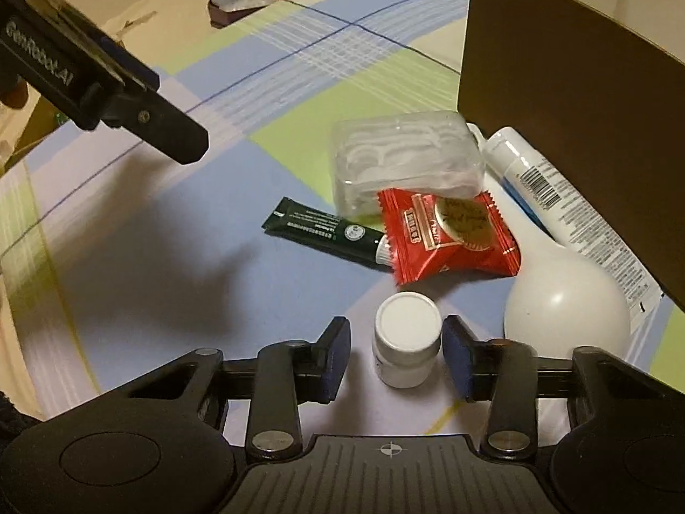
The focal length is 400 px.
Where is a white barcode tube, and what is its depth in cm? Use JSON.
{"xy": [547, 190], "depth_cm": 21.2}
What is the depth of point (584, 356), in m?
0.084
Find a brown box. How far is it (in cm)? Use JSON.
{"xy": [633, 136], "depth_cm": 16.9}
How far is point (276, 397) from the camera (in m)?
0.070
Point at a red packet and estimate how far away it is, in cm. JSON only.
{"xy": [445, 232], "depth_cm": 18.3}
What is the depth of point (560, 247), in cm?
19.4
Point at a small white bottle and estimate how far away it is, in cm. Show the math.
Location: (407, 334)
Edge pixels: (372, 337), (440, 344)
Span in the image = sqrt((440 - 372)^2 + (344 - 337)^2) = 68 px
True span ≈ 2.1 cm
Distance = focal length * true span / span in the image = 400 * 2.1 / 68 = 12.4 cm
